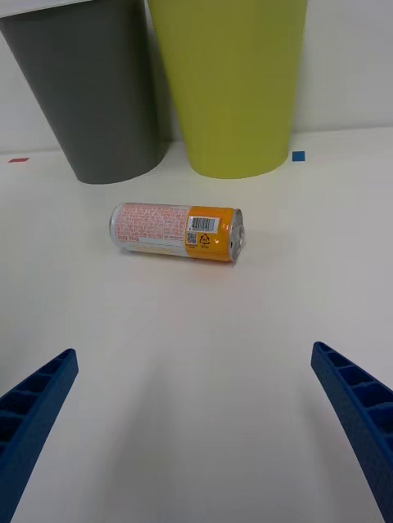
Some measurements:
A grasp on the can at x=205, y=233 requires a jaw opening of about 2 inches.
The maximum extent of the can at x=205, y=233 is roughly 6 inches.
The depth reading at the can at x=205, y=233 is 12 inches.
